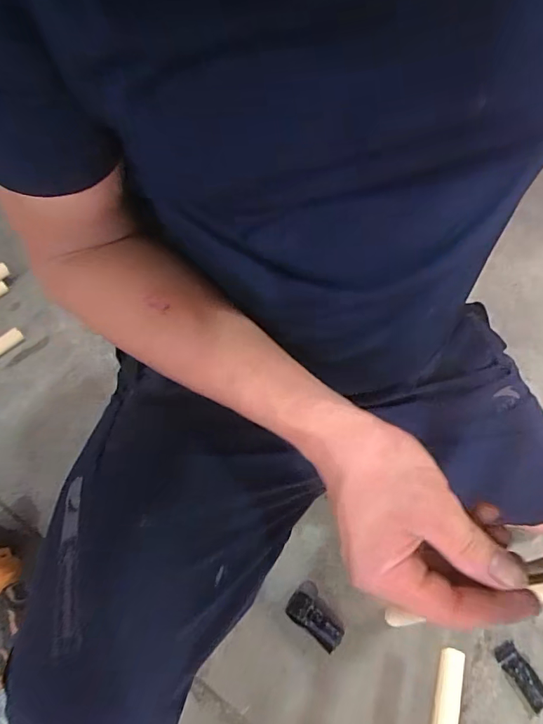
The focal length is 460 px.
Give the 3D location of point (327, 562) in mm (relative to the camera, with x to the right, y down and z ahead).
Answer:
(85, 307, 705)

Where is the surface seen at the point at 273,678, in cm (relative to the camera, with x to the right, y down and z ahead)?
(0.3, 43.8, 63.9)

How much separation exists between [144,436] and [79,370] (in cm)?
59.4

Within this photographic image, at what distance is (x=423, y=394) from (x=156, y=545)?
31.0cm

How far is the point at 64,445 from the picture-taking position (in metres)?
0.832

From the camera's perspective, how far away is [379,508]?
253 mm

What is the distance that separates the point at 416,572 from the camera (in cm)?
25.0

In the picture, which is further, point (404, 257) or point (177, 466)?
point (177, 466)

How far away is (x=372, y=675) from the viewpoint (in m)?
0.638

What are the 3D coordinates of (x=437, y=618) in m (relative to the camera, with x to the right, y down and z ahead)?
(0.089, 0.137, 0.247)

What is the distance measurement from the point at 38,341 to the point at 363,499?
0.832 meters

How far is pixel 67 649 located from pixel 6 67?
323 millimetres

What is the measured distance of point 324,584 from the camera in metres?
0.688

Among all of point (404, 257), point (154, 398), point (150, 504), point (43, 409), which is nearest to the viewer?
point (404, 257)

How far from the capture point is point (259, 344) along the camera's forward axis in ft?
1.051

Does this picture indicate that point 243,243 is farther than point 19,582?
No

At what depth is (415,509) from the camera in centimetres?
24.9

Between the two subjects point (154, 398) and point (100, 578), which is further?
point (154, 398)

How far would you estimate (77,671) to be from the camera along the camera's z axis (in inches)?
10.88

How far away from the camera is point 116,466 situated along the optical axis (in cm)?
35.7

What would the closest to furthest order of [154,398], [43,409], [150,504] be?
1. [150,504]
2. [154,398]
3. [43,409]

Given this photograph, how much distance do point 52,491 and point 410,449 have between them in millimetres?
725

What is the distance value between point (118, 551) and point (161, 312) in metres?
0.165
